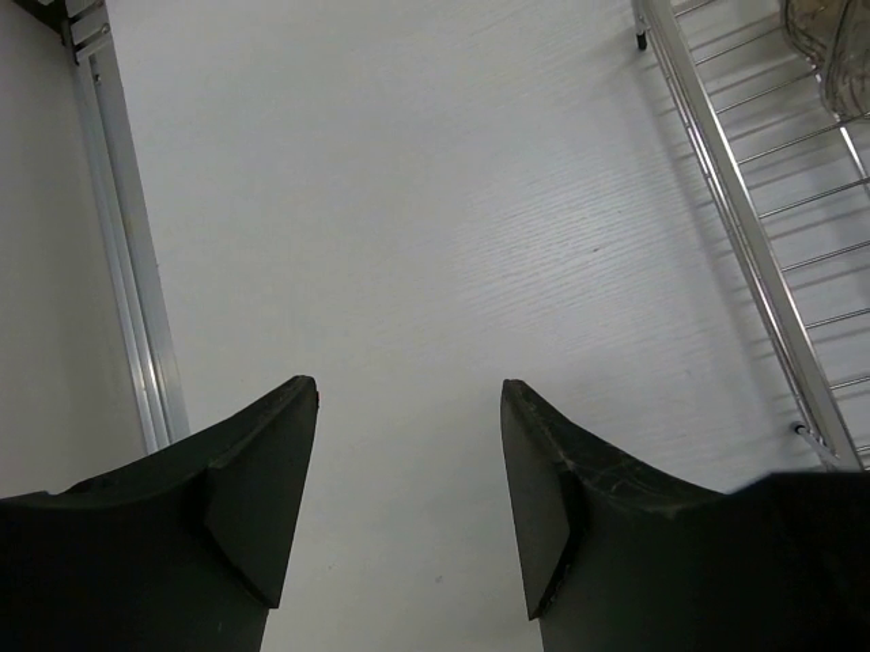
Operator: If the hand keeps moving straight where it points, how far until the fingertips are level with the dish rack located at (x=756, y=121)? Tell me briefly.
Robot: 19.7 cm.
Operator: What lateral offset separates the dish rack from the gripper's fingertips? Tell me briefly.
Robot: Something like 18.9 cm to the right.
